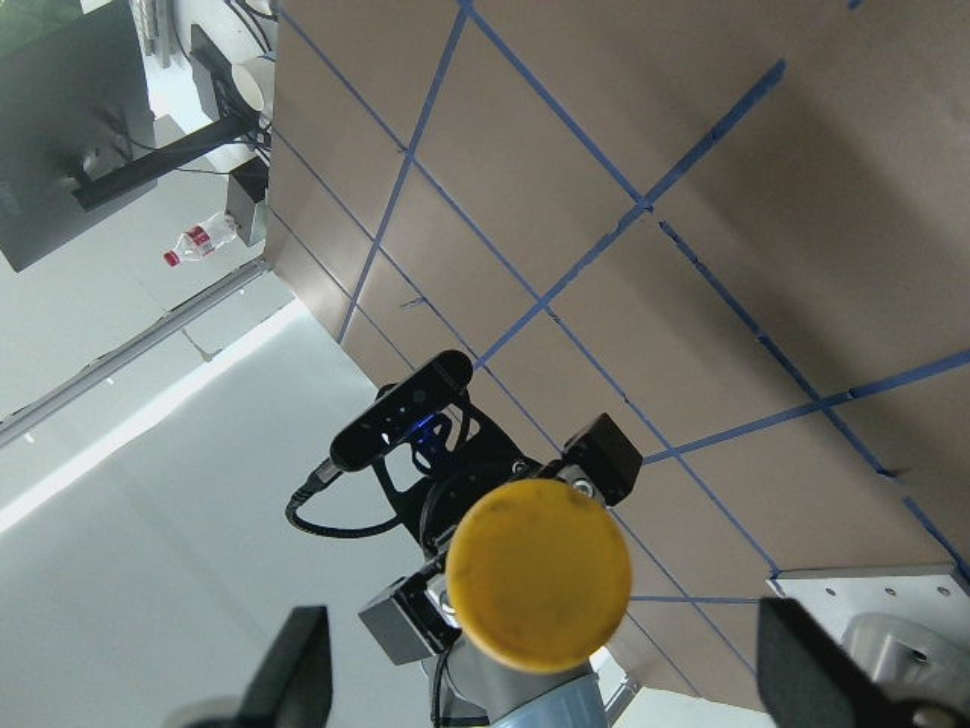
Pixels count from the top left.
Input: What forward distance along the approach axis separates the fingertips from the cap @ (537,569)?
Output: 3.0 centimeters.
